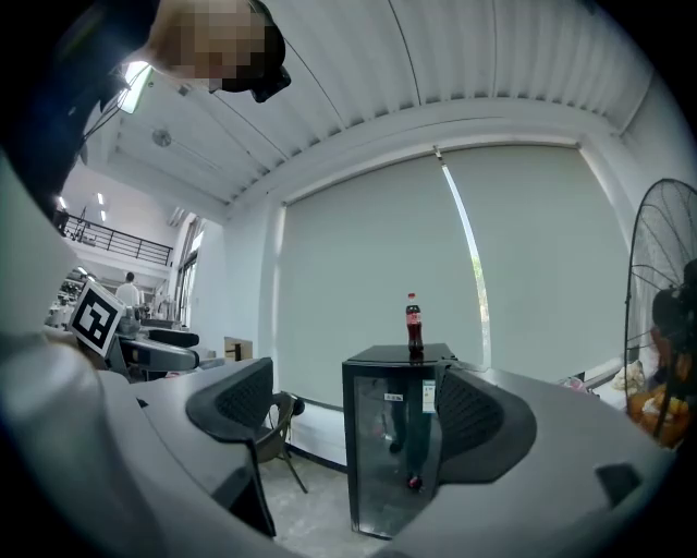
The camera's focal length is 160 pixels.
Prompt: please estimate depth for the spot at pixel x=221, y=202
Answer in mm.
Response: Roughly 1963mm.

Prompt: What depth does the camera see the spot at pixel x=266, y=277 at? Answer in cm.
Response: The spot at pixel x=266, y=277 sits about 147.2cm away.

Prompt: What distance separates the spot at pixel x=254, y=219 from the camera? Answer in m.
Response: Estimated at 1.678m.

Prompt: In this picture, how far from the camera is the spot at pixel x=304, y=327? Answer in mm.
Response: Around 1346mm.

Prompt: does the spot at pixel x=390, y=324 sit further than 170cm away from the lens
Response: No.

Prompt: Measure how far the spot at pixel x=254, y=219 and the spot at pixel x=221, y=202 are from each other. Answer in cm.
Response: About 101.3cm.

